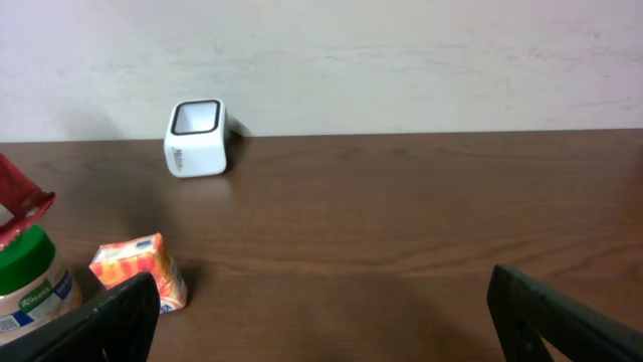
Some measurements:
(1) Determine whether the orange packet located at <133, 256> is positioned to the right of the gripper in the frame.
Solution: No
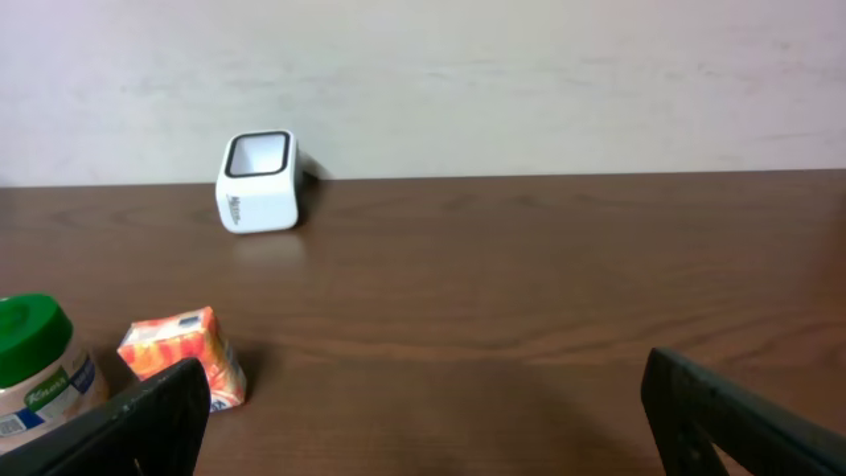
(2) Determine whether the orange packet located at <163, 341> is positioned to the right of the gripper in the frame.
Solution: No
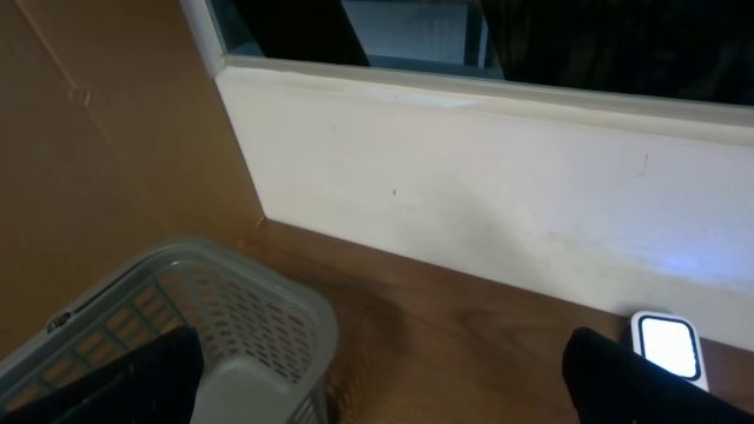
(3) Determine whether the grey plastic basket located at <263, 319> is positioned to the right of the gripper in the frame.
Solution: No
